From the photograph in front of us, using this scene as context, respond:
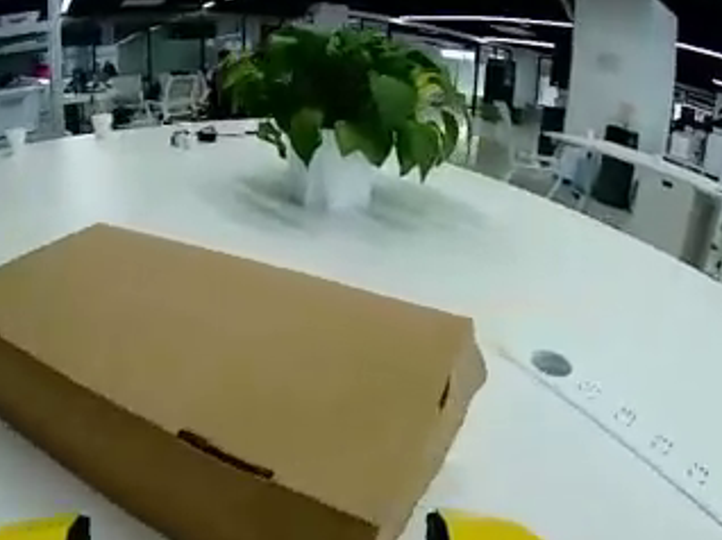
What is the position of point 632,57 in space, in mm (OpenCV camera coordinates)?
(3148, -2359, 4362)

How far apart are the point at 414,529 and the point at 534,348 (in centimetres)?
24.3

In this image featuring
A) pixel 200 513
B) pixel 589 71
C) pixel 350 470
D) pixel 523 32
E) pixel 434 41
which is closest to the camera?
pixel 350 470

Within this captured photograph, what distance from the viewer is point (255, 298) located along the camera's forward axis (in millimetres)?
258

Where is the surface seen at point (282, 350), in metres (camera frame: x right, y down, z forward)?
(-0.035, 0.037, 0.214)

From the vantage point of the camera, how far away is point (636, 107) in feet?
14.70

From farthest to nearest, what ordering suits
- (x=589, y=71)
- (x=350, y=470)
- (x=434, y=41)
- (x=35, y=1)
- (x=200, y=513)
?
(x=434, y=41) → (x=589, y=71) → (x=35, y=1) → (x=200, y=513) → (x=350, y=470)

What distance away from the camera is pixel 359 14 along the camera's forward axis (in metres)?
6.03

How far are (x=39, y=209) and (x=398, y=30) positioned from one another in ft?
20.81

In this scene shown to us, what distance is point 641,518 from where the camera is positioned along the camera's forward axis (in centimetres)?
24.3

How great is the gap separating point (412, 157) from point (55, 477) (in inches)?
24.37

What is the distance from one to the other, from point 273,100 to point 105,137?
3.402 ft

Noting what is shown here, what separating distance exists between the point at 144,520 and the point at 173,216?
52.5cm

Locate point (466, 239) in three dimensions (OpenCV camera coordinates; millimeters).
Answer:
(152, -45, 677)

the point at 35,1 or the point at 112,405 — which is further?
the point at 35,1

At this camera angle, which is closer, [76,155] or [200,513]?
[200,513]

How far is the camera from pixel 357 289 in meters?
0.28

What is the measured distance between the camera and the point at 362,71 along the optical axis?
61.5 centimetres

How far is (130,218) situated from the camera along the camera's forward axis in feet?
2.08

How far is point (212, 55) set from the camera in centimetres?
586.7

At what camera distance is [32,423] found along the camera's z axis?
0.22 metres

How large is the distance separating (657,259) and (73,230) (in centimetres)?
94.3
